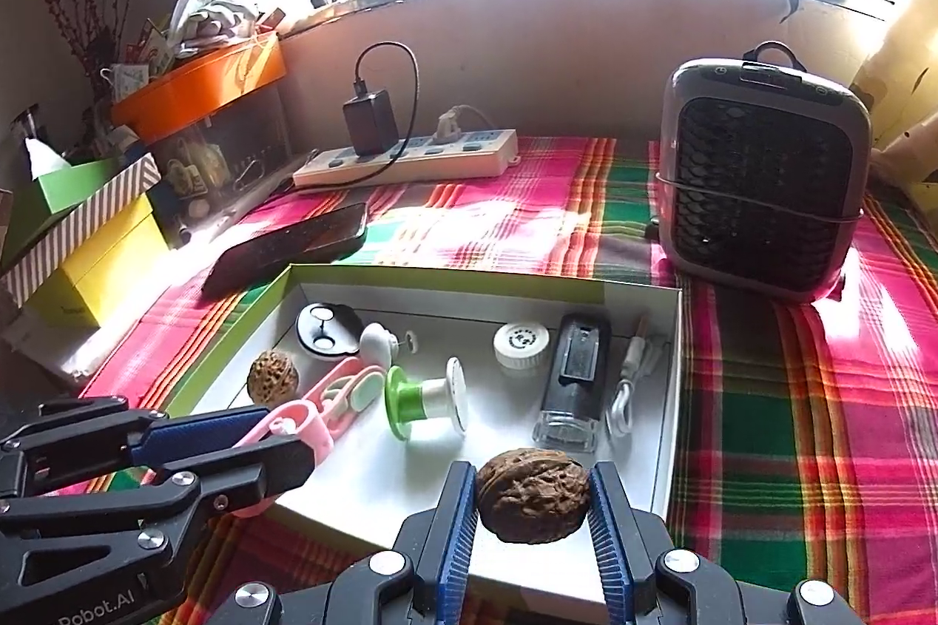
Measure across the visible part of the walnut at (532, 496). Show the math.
True size: about 2.5 cm
Edges: (532, 447), (532, 544)
Apparent size = 544 - 447 = 97 px
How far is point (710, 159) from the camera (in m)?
0.206
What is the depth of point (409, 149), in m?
0.429
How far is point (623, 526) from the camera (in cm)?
9.0
